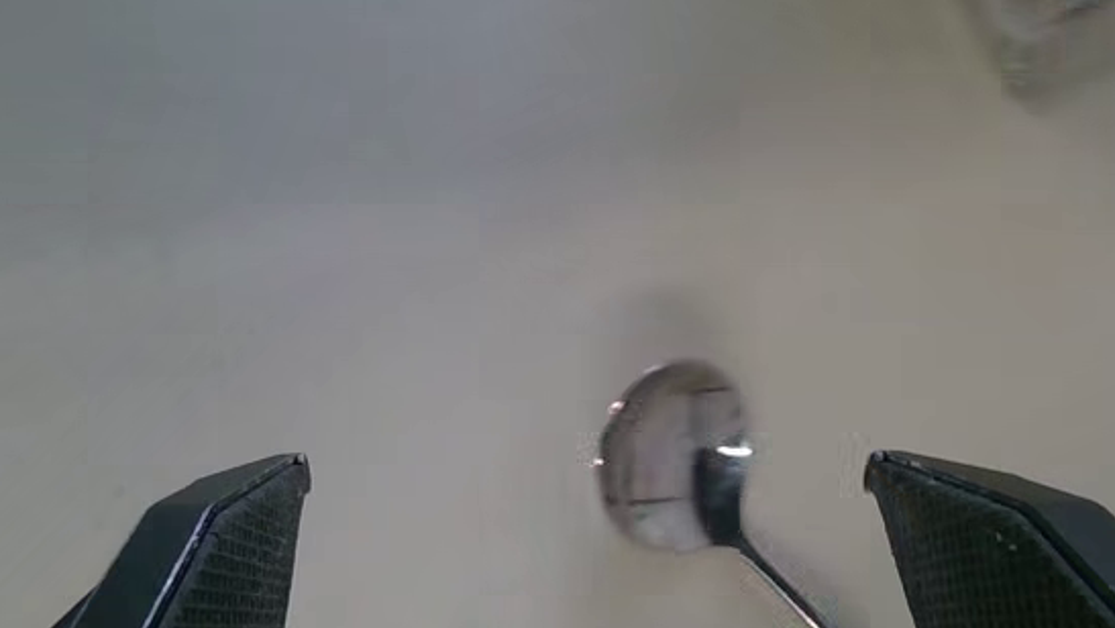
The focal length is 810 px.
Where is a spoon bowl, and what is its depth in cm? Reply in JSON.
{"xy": [671, 457], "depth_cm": 20.0}
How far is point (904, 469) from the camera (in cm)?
9.5
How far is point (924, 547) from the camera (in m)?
0.090
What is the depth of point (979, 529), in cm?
7.9
